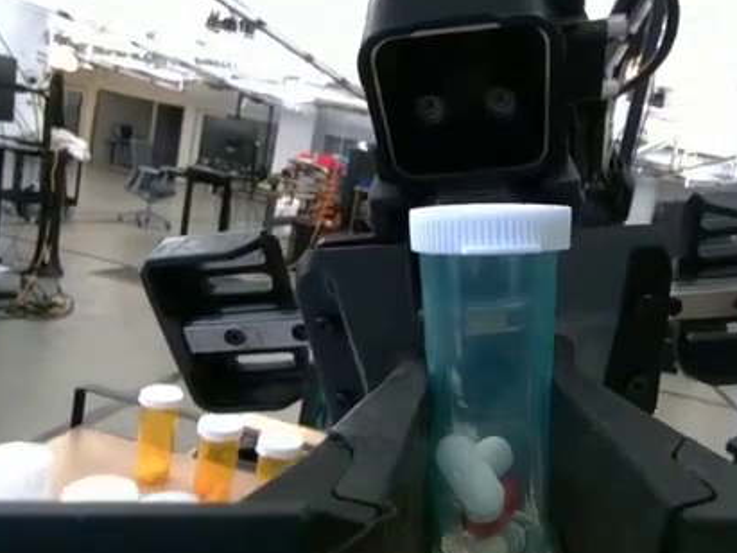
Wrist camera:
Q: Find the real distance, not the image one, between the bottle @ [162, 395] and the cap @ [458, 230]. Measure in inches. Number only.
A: 14.2
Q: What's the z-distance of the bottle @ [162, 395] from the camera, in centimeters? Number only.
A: 38.5
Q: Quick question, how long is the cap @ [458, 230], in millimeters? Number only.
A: 25
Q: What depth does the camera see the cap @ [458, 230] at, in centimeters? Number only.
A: 8.9
